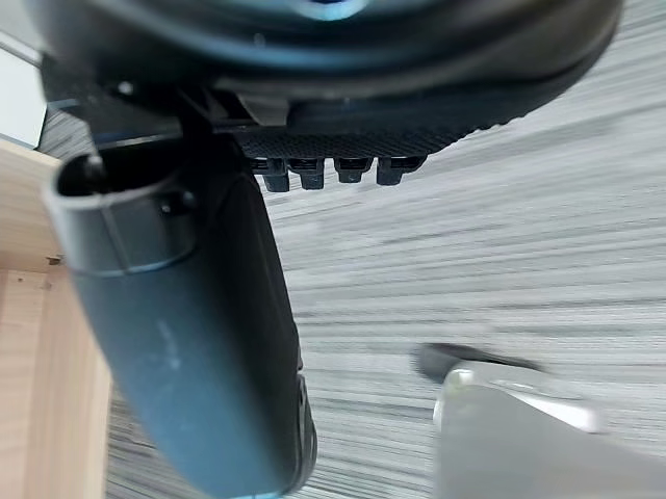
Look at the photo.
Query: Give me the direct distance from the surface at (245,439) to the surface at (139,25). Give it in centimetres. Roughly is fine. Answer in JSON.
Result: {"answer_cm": 7}
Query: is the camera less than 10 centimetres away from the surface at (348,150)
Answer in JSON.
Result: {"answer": true}
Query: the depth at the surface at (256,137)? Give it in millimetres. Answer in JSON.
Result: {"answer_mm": 64}
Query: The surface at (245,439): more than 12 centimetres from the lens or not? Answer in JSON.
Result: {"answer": false}
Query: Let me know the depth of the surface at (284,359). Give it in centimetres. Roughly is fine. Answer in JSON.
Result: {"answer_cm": 7}
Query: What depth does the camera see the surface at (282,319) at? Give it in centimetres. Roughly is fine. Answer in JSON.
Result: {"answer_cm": 7}
